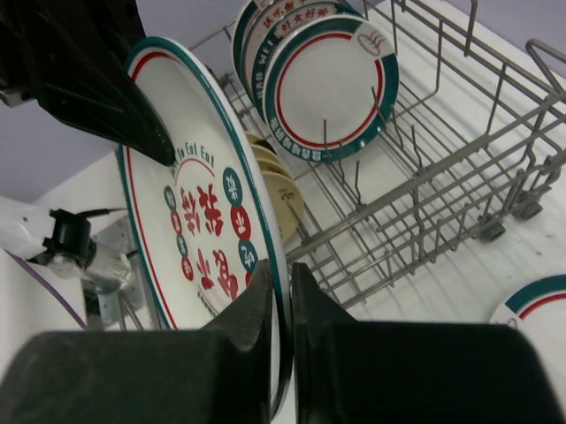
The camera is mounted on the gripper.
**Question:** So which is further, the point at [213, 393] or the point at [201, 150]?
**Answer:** point at [201, 150]

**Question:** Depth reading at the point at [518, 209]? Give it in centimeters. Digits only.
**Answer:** 42.4

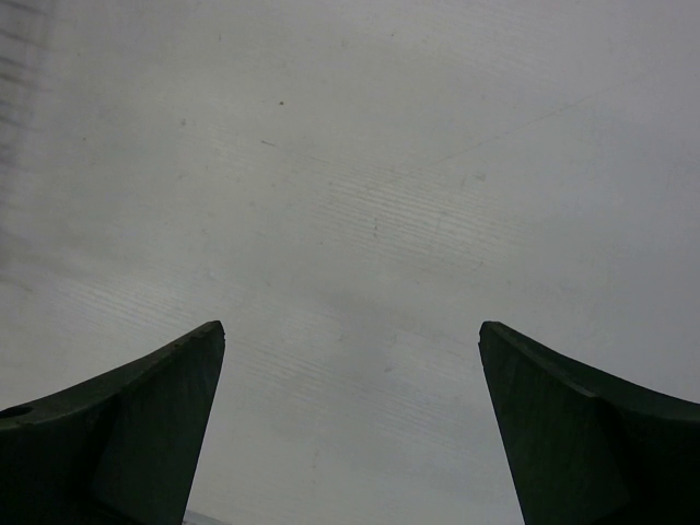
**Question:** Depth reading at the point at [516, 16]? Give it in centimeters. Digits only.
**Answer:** 28.8

